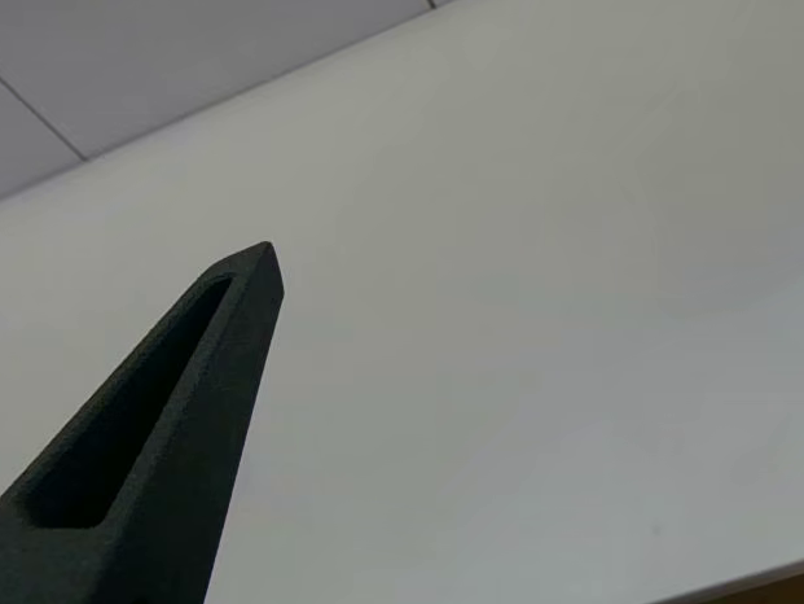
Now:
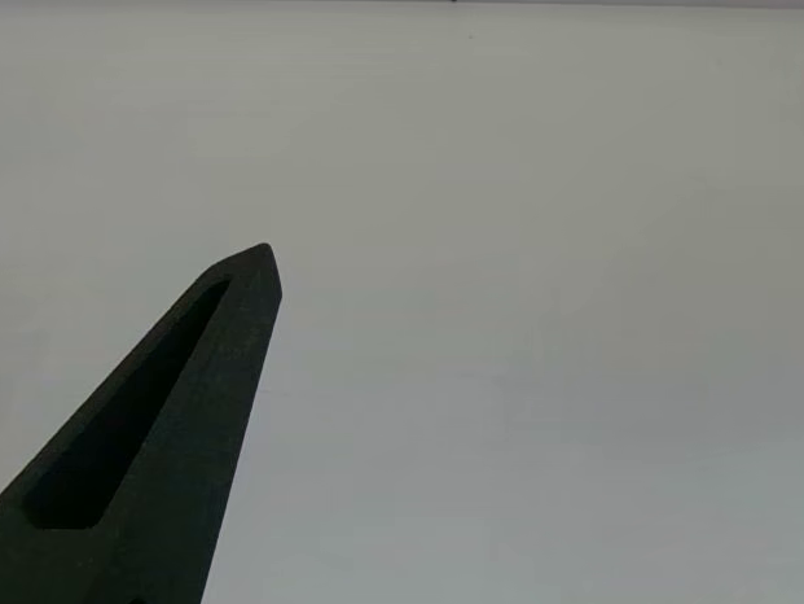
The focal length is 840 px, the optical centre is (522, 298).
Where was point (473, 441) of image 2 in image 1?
[586, 364]
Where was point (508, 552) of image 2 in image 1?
[639, 433]
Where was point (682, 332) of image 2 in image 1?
[715, 221]
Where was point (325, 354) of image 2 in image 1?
[456, 341]
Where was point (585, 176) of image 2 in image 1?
[598, 120]
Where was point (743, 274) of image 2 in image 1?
[750, 154]
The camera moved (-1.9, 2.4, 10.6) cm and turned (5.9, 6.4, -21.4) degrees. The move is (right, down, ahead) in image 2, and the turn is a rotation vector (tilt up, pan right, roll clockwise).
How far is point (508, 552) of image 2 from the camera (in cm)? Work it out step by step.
In image 1: (639, 433)
Lens distortion: small
Corrected for the turn = (639, 433) rotated by (-5.9, -6.4, 21.4) degrees = (474, 537)
Shift in x = 474 - 508 = -34 px
Pixels from centre = 474 - 522 = -48 px
Depth = (focal length * move right - pixels from centre * move ahead) / shift = (840 * (-1.9) - (-48) * 10.6) / (-34) = (-1596 - (-508.8)) / (-34) = -1087.2 / (-34) = 32.0 cm
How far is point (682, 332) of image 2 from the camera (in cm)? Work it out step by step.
In image 1: (715, 221)
Lens distortion: small
Corrected for the turn = (715, 221) rotated by (-5.9, -6.4, 21.4) degrees = (619, 364)
Shift in x = 619 - 682 = -63 px
Pixels from centre = 619 - 522 = 97 px
Depth = (focal length * move right - pixels from centre * move ahead) / shift = (840 * (-1.9) - 97 * 10.6) / (-63) = (-1596 - 1028.2) / (-63) = -2624.2 / (-63) = 41.7 cm
